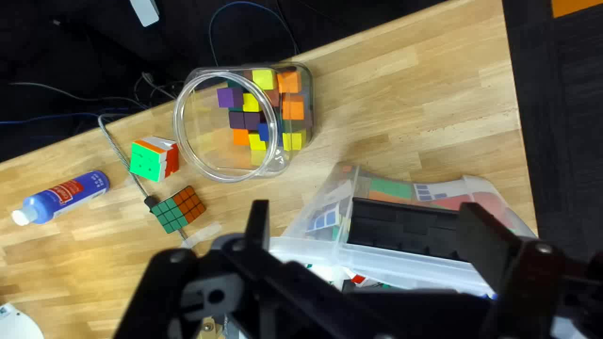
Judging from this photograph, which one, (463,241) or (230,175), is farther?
(230,175)

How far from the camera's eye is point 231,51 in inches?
53.20

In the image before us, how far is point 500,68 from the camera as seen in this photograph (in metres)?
0.456

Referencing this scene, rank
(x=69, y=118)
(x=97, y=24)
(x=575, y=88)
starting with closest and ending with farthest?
(x=575, y=88) < (x=97, y=24) < (x=69, y=118)

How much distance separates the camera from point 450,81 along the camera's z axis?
0.476 m

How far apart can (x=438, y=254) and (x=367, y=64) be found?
11.76 inches

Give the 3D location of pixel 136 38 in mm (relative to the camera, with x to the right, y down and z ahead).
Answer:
(-691, -558, 1450)

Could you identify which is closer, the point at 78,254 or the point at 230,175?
the point at 230,175

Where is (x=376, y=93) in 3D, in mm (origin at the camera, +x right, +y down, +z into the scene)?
(110, -114, 507)

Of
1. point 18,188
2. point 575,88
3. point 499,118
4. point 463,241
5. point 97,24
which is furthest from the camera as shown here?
point 97,24

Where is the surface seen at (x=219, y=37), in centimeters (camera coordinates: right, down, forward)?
(-31.9, -52.1, 134.4)

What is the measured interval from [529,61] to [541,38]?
0.244 feet

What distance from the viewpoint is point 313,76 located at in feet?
1.723

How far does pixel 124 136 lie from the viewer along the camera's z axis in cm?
67.0

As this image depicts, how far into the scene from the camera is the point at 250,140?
51.9 centimetres

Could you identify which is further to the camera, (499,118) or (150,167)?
(150,167)

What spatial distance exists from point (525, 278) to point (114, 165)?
752 mm

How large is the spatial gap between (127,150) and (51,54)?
1.324 meters

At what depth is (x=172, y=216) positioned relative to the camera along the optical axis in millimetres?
615

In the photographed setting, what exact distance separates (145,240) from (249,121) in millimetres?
411

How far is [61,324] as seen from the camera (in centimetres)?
93.1

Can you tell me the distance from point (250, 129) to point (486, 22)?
34.4 centimetres

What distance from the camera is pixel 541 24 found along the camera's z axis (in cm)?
111.0
